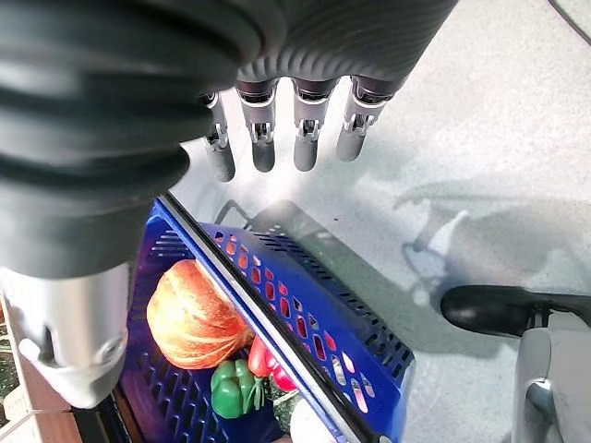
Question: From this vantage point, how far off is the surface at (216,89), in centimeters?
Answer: It's about 6.2 centimeters away.

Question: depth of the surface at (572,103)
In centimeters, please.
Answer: Depth: 45.8 centimeters.

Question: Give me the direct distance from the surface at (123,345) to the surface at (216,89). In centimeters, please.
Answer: Close to 7.0 centimeters.

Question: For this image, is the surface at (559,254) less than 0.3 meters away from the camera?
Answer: no

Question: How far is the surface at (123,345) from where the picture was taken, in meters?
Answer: The surface at (123,345) sits about 0.081 meters away.

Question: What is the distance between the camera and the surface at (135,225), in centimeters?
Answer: 6.0 centimeters.

